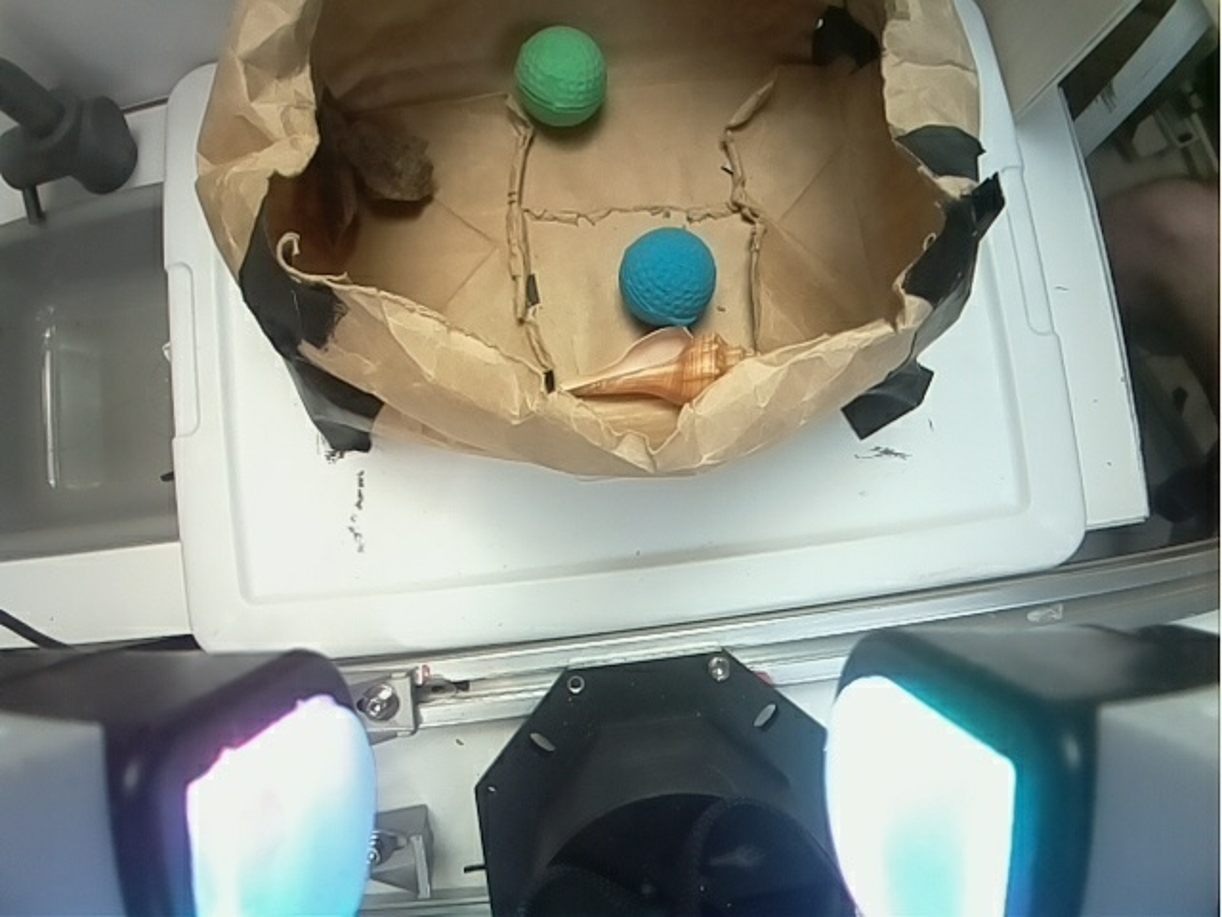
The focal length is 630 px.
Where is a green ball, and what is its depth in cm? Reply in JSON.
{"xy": [562, 75], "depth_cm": 26.2}
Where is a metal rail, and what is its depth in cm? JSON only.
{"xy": [800, 639], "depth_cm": 27.5}
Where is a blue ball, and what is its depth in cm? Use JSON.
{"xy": [667, 277], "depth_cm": 26.1}
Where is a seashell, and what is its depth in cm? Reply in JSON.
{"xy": [659, 367], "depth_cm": 27.4}
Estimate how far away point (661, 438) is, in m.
0.154
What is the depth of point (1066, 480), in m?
0.279
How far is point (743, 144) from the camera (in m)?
0.292
